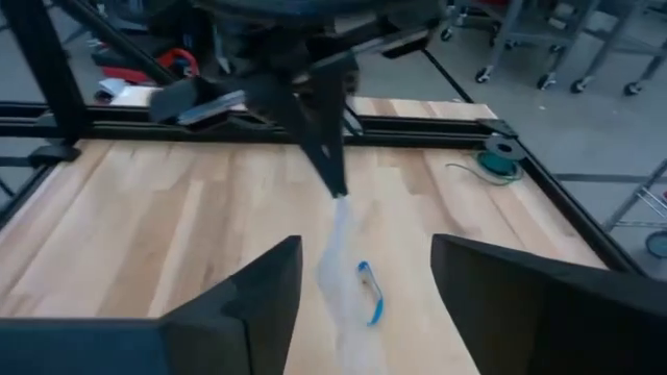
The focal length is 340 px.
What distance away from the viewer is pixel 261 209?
440mm

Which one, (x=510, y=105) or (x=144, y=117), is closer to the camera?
(x=144, y=117)

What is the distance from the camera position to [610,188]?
1.84 m

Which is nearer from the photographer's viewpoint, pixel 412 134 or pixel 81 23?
pixel 81 23

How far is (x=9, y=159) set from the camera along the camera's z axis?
0.46m

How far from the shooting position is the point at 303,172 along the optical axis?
0.51 m

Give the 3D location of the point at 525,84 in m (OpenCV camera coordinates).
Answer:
(1.636, -0.898, 2.877)

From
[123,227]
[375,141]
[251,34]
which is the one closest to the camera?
[251,34]

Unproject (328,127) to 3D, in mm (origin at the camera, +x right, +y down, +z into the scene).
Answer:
(-4, -38, 208)

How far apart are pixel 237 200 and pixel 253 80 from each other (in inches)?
10.77

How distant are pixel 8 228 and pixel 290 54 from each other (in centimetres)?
40.2

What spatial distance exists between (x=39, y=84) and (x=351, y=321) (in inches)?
20.18

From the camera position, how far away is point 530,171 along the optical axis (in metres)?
0.56

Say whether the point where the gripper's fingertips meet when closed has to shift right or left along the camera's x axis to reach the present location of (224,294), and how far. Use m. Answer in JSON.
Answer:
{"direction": "left", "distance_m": 0.033}

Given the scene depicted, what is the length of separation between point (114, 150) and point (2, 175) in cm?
13.3

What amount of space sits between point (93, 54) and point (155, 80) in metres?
1.48

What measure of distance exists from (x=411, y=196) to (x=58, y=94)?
0.52 meters

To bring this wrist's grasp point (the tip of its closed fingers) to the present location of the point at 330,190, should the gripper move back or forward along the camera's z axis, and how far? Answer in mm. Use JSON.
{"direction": "forward", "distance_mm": 106}

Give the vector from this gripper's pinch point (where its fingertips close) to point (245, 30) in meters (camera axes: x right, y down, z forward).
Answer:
(-0.061, -0.108, 0.081)

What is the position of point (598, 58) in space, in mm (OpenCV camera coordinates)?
(2169, -1075, 2752)

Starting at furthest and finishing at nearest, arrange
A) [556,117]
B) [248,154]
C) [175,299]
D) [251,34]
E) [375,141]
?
[556,117] > [375,141] > [248,154] > [175,299] > [251,34]

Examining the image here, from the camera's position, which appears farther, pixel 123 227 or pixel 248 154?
pixel 248 154

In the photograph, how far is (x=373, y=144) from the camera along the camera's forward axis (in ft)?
1.91

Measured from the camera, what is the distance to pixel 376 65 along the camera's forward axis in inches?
113.09

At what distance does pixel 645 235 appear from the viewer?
151.3 cm

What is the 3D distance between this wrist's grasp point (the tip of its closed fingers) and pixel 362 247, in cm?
30.5

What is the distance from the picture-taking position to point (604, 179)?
189.4 cm
